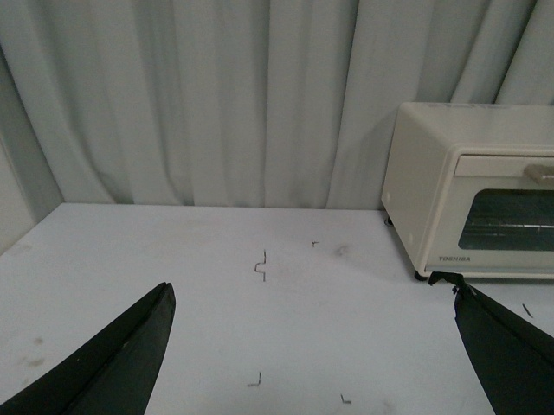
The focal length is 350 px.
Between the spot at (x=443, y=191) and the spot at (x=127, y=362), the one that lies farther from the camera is the spot at (x=443, y=191).
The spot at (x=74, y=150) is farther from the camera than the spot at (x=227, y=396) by 22 cm.
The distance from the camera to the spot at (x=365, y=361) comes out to 37 cm.
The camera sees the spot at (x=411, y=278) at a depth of 49 cm.
